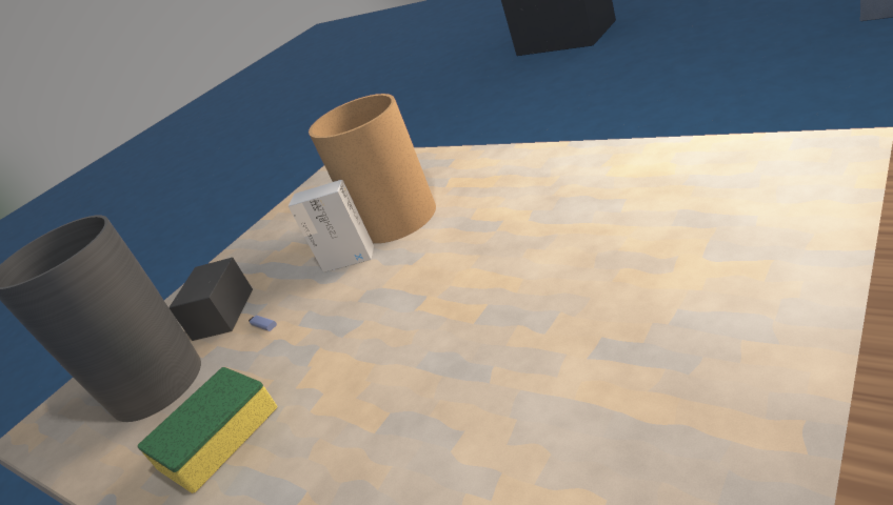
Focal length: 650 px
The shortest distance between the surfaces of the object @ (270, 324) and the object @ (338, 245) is 9.3 cm.
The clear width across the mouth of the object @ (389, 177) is 10.3 cm.
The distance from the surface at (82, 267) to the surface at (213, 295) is 16.6 cm.
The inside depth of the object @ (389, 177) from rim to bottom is 15.0 cm.
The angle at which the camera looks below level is 31°.
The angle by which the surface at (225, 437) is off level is 89°.
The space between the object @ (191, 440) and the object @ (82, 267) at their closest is 6.8 cm.
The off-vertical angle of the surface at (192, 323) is 0°.
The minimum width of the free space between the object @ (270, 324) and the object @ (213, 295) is 2.1 cm.
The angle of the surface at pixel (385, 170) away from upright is 0°.
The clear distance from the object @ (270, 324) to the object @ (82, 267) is 6.5 cm.
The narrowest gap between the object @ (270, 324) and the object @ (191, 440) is 8.9 cm.
